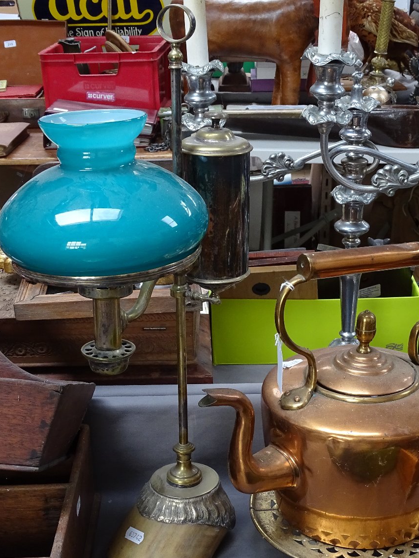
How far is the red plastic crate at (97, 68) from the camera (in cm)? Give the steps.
Edge pixels: (41, 75), (170, 73)
Physical size ~ 30.8 cm
Apparent size = sqrt((170 - 41)**2 + (75 - 73)**2) = 129 px
Focal length ~ 650 px
Depth = focal length * physical size / apparent size = 650 * 30.8 / 129 = 155.2 cm
